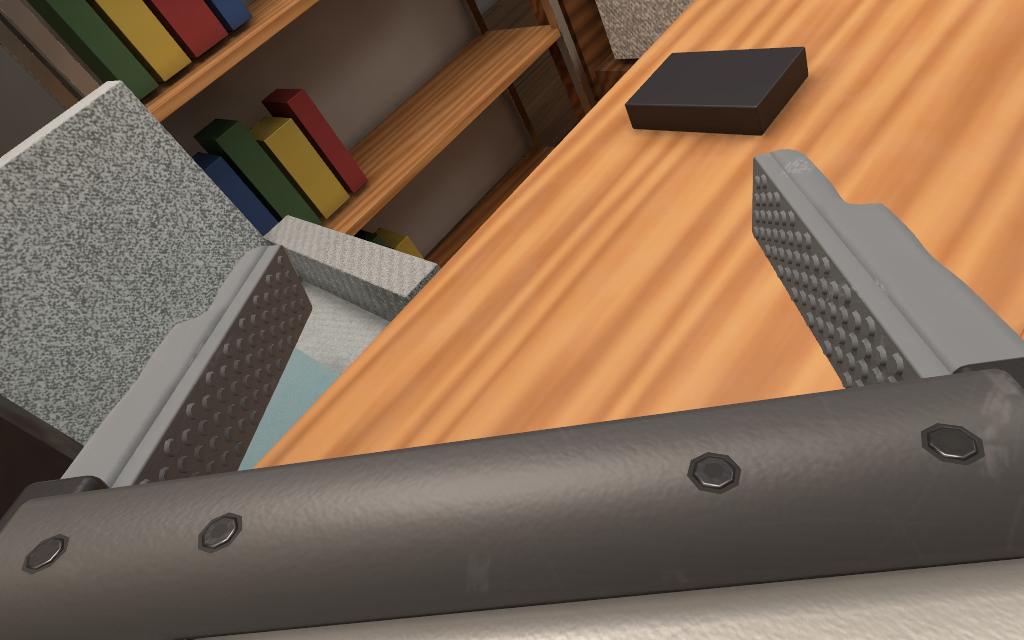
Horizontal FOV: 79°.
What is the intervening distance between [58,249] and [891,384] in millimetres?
1042

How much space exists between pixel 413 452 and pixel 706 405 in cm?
35.0

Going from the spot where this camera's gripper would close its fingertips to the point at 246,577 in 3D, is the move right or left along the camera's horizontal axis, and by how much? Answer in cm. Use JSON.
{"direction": "left", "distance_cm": 2.6}

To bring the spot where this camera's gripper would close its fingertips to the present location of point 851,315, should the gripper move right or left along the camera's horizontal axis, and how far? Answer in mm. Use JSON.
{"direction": "right", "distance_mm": 52}

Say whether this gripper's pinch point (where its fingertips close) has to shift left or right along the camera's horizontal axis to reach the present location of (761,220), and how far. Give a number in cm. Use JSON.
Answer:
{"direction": "right", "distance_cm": 5.4}

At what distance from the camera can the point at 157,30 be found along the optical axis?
1.14m

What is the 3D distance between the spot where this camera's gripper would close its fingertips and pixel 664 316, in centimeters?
32.3

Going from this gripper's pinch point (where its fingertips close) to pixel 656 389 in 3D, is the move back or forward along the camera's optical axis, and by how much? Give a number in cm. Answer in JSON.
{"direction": "forward", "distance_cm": 26.4}

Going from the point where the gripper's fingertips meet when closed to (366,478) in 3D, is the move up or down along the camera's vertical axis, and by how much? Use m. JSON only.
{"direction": "down", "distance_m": 0.037}

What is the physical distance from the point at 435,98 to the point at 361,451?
1.40 meters

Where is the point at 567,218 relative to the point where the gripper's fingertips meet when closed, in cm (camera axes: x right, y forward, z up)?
(5.1, 43.5, 7.5)

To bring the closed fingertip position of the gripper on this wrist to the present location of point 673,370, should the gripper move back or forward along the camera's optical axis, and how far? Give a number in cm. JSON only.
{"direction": "forward", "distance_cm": 26.8}

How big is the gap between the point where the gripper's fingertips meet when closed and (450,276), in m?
0.46

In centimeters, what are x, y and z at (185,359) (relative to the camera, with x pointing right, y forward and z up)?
(-6.1, 11.8, -0.7)

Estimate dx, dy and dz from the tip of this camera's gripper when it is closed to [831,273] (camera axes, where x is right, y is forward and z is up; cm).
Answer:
(5.2, -4.8, -1.2)

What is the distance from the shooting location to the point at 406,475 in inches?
2.62

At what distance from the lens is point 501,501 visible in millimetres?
61

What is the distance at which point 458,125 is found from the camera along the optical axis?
60.30 inches

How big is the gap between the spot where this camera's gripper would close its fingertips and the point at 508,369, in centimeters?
34.0

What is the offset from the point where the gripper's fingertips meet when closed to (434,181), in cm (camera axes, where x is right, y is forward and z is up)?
(-24.0, 178.5, 40.7)
